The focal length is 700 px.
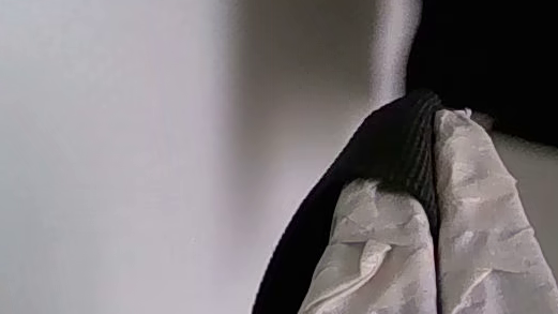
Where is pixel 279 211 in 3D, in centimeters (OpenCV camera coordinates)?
(0.2, 5.3, 68.2)

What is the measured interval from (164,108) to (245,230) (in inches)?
5.96

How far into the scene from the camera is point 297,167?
689 millimetres

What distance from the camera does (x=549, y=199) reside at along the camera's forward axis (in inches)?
26.47

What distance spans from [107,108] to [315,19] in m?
0.22

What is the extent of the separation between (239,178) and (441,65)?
207mm

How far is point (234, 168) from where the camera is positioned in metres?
0.64

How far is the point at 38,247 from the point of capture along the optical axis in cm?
53.2

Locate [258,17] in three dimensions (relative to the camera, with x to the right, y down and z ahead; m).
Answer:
(-0.016, -0.122, 0.616)

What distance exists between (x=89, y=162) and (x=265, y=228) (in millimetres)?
197

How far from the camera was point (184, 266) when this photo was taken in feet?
2.04

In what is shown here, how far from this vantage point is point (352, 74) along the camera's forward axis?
0.71m

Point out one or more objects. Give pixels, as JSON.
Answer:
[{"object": "thin black strap", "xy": [391, 147]}]

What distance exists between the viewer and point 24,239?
0.53 metres

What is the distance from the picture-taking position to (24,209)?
521 millimetres
